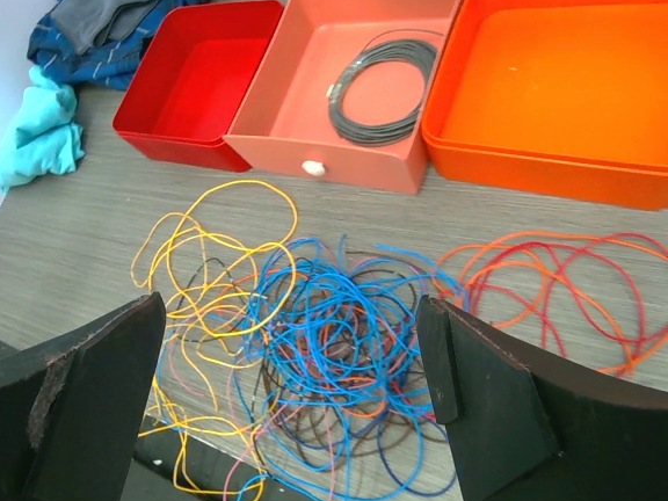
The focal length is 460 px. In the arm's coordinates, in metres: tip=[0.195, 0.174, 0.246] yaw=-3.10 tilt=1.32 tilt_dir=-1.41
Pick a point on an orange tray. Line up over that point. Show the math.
Orange tray: at (547, 102)
Going straight down, the gripper lands at: (430, 394)
Error right in the picture ≈ 0.126 m
Error up in the picture ≈ 0.228 m
Picture right, in the arm's axes = (cos(yaw), sin(yaw)) = (cos(-3.10), sin(-3.10)) = (-0.999, -0.042)
Picture up, in the arm's axes = (-sin(yaw), cos(yaw)) = (0.042, -0.999)
Move = error right × picture right + error up × picture up = 0.126 × (-0.999, -0.042) + 0.228 × (0.042, -0.999) = (-0.116, -0.233) m
Goal = tip + move = (0.195, 0.174) + (-0.116, -0.233) = (0.079, -0.059) m
Length of the move = √((-0.116)² + (-0.233)²) = 0.260 m
Lined up before the move (within 0.02 m)? 0.260 ≥ 0.02, so no
